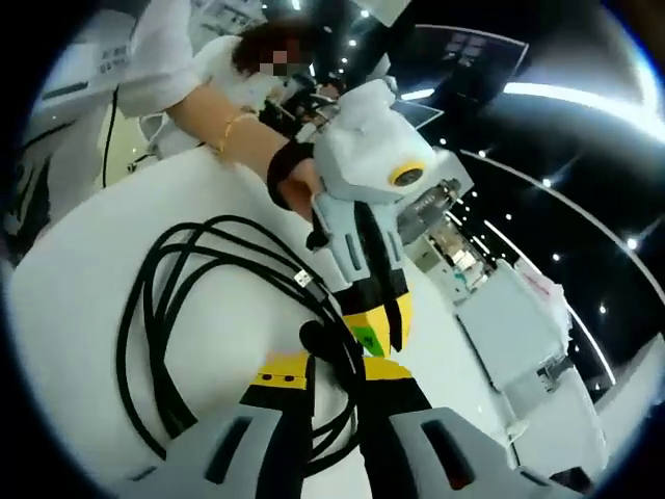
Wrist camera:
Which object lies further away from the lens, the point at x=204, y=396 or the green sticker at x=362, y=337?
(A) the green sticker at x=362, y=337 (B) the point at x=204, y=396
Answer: A
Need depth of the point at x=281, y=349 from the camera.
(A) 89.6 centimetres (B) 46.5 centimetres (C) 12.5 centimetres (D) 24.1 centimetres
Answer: C
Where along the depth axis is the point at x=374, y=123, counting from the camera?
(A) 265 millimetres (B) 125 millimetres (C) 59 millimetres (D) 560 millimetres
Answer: B
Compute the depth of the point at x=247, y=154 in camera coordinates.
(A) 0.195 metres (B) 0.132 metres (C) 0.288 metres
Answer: A
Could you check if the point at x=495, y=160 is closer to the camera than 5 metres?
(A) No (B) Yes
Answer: B
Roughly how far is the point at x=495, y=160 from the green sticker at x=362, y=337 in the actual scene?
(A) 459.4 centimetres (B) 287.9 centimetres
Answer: A
